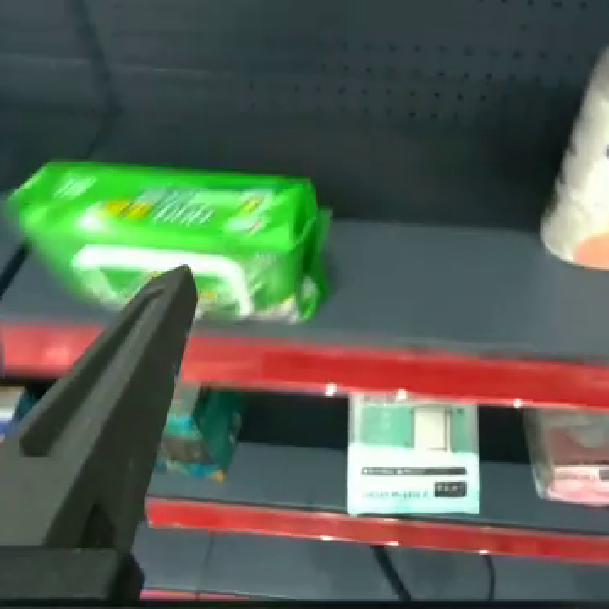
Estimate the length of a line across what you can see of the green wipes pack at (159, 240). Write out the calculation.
Real size: about 21.7 cm
Edge pixels: (19, 231), (322, 251)
Apparent size = sqrt((322 - 19)^2 + (251 - 231)^2) = 304 px
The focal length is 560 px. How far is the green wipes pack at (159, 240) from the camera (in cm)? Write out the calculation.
Distance from the camera = focal length * real size / apparent size = 560 * 21.7 / 304 = 40.0 cm
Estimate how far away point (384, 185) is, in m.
0.547
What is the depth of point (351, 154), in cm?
58.0
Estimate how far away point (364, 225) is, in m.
0.514
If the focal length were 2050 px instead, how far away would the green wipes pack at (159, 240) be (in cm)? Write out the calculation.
Distance from the camera = focal length * real size / apparent size = 2050 * 21.7 / 304 = 146.3 cm
